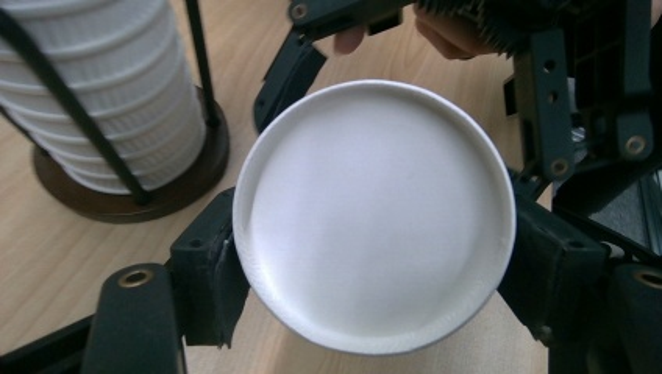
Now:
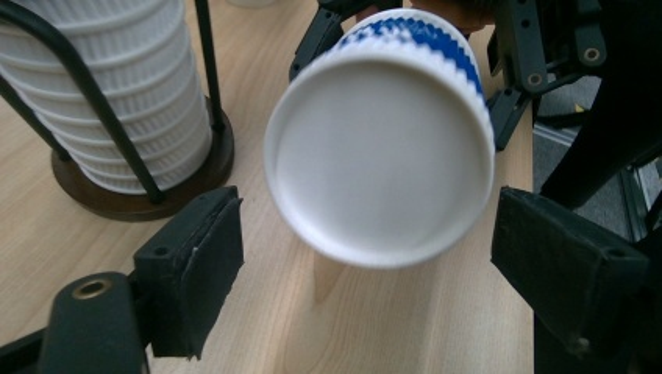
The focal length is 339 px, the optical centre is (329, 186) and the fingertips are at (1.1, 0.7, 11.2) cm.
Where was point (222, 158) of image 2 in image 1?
[216, 156]
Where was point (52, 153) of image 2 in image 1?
[32, 148]
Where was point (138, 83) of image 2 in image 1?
[113, 76]
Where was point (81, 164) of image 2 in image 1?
[61, 162]
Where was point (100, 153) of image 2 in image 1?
[78, 151]
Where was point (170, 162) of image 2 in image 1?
[157, 161]
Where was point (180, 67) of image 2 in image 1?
[163, 58]
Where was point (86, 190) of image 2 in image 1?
[68, 189]
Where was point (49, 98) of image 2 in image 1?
[20, 92]
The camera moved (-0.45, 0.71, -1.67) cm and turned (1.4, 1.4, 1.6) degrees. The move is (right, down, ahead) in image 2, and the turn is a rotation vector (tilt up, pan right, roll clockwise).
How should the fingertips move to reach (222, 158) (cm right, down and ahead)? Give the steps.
Same point in image 1: (216, 156)
Lens distortion: small
Without the rotation = (216, 156) rotated by (-1.4, -1.4, -1.6) degrees = (206, 167)
Parallax in x = 206 − 222 = -16 px
Pixels from centre = 206 − 329 = -123 px
Depth = (focal length × move right − pixels from centre × move ahead) ÷ parallax = (339 × (-0.45) − (-123) × (-1.67)) ÷ (-16) = (-152.55 − 205.41) ÷ (-16) = -357.96 ÷ (-16) = 22.4 cm
Right of the camera = (x − centre x) × depth ÷ focal length = (222 − 329) × 22.4 ÷ 339 = -7.1 cm
Down from the camera = (y − centre y) × depth ÷ focal length = (158 − 186) × 22.4 ÷ 339 = -1.9 cm
From the fingertips = (right, down, depth) − fingertips = (-7.1, -1.9, 22.4) − (1.1, 0.7, 11.2) = (-8.2, -2.6, 11.2) cm
Is that point where the fingertips would close? no
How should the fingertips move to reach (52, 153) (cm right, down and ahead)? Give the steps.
Same point in image 1: (32, 148)
Lens distortion: small
Without the rotation = (32, 148) rotated by (-1.4, -1.4, -1.6) degrees = (17, 164)
Parallax in x = 17 − 52 = -35 px
Pixels from centre = 17 − 329 = -312 px
Depth = (focal length × move right − pixels from centre × move ahead) ÷ parallax = (339 × (-0.45) − (-312) × (-1.67)) ÷ (-35) = (-152.55 − 521.04) ÷ (-35) = -673.59 ÷ (-35) = 19.2 cm
Right of the camera ≈ -15.9 cm
Down from the camera ≈ -1.9 cm
From the fingertips = (right, down, depth) − fingertips = (-15.9, -1.9, 19.2) − (1.1, 0.7, 11.2) = (-17.0, -2.6, 8.0) cm
Is that point where the fingertips would close? no
